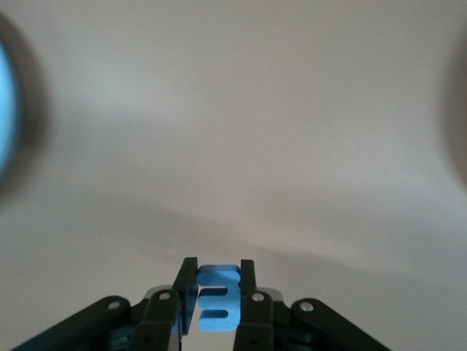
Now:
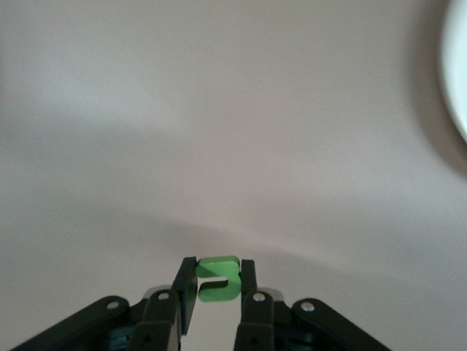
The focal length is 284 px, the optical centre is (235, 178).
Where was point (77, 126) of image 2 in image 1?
[119, 157]
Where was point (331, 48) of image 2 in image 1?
[362, 84]
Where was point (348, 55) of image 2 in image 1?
[378, 90]
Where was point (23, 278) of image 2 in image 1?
[70, 297]
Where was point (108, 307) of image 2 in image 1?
on the gripper
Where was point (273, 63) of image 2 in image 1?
[305, 98]
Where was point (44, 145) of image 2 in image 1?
[88, 174]
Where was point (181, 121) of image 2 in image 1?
[216, 154]
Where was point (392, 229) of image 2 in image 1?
[419, 258]
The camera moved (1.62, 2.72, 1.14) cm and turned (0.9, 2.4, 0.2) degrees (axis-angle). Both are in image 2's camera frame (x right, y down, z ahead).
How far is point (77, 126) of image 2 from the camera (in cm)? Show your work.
Same point in image 1: (119, 157)
Lens distortion: small
Without the rotation = (119, 157) rotated by (-0.9, -2.4, -0.2) degrees = (105, 162)
Parallax in y = 162 - 126 = 36 px
Pixels from centre = 162 - 178 = -16 px
Depth = (focal length * move down - pixels from centre * move ahead) / parallax = (284 * 2.72 - (-16) * 1.14) / 36 = (772.48 - (-18.24)) / 36 = 790.72 / 36 = 22.0 cm
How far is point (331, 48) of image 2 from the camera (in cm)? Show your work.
Same point in image 1: (362, 84)
Lens distortion: small
Without the rotation = (362, 84) rotated by (-0.9, -2.4, -0.2) degrees = (347, 90)
Parallax in y = 90 - 48 = 42 px
Pixels from centre = 90 - 178 = -88 px
Depth = (focal length * move down - pixels from centre * move ahead) / parallax = (284 * 2.72 - (-88) * 1.14) / 42 = (772.48 - (-100.32)) / 42 = 872.8 / 42 = 20.8 cm
